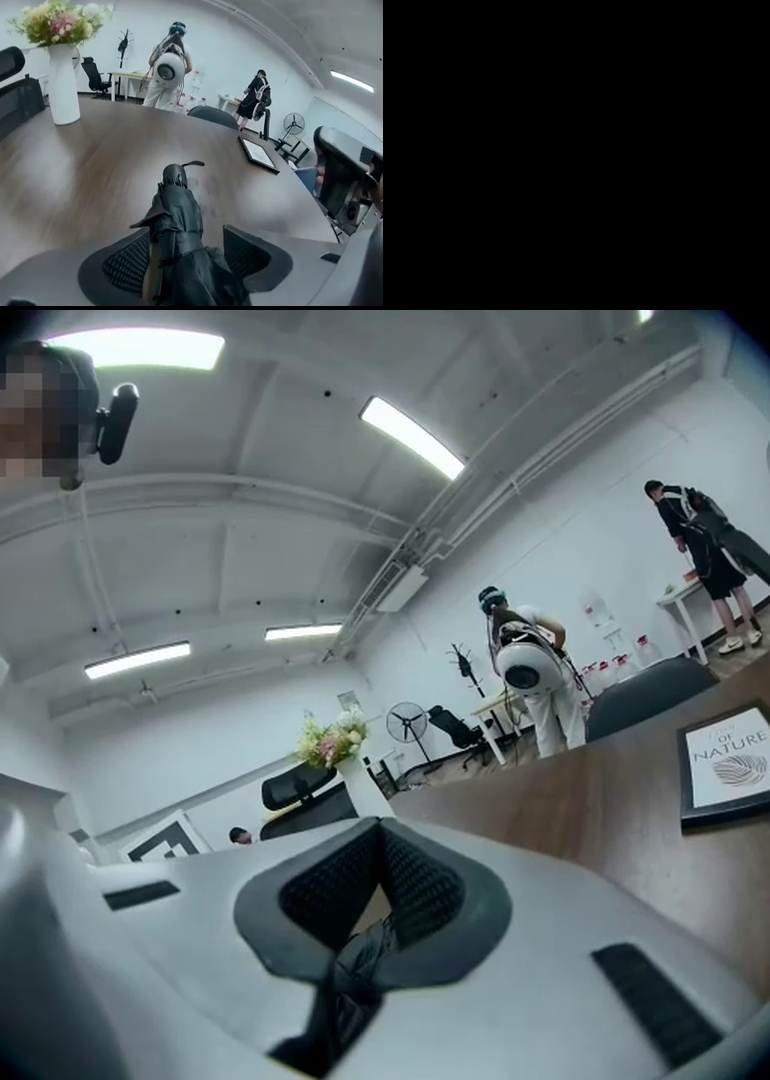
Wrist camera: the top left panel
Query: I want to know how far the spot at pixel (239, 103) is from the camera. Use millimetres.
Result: roughly 2798 mm
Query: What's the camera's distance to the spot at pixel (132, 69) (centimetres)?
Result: roughly 236 cm
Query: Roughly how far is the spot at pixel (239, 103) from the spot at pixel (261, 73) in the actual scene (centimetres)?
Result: roughly 89 cm
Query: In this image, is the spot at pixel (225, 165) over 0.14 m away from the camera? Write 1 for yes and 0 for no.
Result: 1
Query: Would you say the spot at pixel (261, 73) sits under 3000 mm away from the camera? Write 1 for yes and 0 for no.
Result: 1
